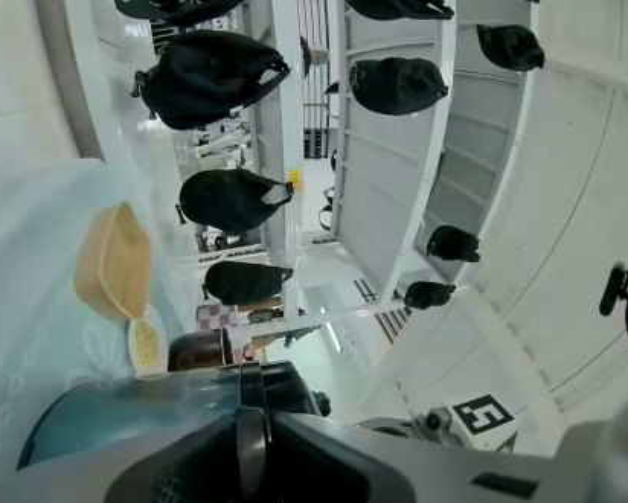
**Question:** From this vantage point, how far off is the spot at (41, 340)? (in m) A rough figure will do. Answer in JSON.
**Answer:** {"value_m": 0.10}

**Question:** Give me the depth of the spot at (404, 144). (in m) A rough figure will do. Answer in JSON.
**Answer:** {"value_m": 0.77}

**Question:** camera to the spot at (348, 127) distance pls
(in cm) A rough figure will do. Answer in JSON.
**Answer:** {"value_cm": 113}

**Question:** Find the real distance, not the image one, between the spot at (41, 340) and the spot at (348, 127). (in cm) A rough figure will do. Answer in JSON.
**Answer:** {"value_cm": 130}

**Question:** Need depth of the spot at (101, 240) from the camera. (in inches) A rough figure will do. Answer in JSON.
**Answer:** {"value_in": 8}

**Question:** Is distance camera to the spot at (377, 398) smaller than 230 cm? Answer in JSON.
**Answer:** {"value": false}

